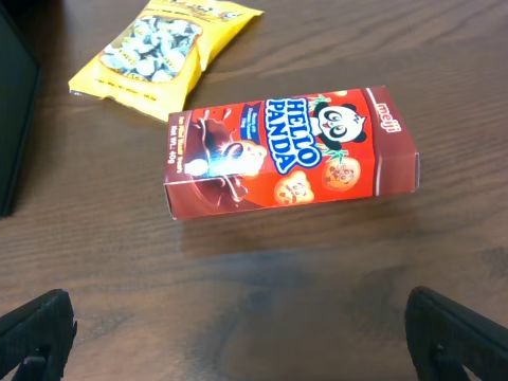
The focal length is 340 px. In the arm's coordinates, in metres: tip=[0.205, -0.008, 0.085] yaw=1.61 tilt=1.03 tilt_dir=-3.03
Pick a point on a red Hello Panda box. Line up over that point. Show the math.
Red Hello Panda box: at (311, 148)
Going straight down, the gripper lands at: (258, 363)
Offset right in the image ≈ 0.036 m
Offset up in the image ≈ 0.102 m
Image right, in the arm's axes = (cos(yaw), sin(yaw)) = (cos(1.61), sin(1.61)) = (-0.039, 0.999)
Image up, in the arm's axes = (-sin(yaw), cos(yaw)) = (-0.999, -0.039)
Move = offset right × image right + offset up × image up = 0.036 × (-0.039, 0.999) + 0.102 × (-0.999, -0.039) = (-0.103, 0.032) m
Target = tip + move = (0.205, -0.008) + (-0.103, 0.032) = (0.102, 0.024) m
Distance to move = √((-0.103)² + 0.032²) = 0.108 m
Lined up before moving (within 0.02 m)? 0.108 ≥ 0.02, so no
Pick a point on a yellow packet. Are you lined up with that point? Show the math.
Yellow packet: at (144, 72)
Going straight down, the gripper lands at: (258, 363)
Offset right in the image ≈ -0.084 m
Offset up in the image ≈ 0.211 m
Image right, in the arm's axes = (cos(yaw), sin(yaw)) = (cos(1.61), sin(1.61)) = (-0.039, 0.999)
Image up, in the arm's axes = (-sin(yaw), cos(yaw)) = (-0.999, -0.039)
Move = offset right × image right + offset up × image up = -0.084 × (-0.039, 0.999) + 0.211 × (-0.999, -0.039) = (-0.208, -0.092) m
Target = tip + move = (0.205, -0.008) + (-0.208, -0.092) = (-0.003, -0.100) m
Distance to move = √((-0.208)² + (-0.092)²) = 0.227 m
Lined up (within 0.02 m)? 0.227 ≥ 0.02, so no
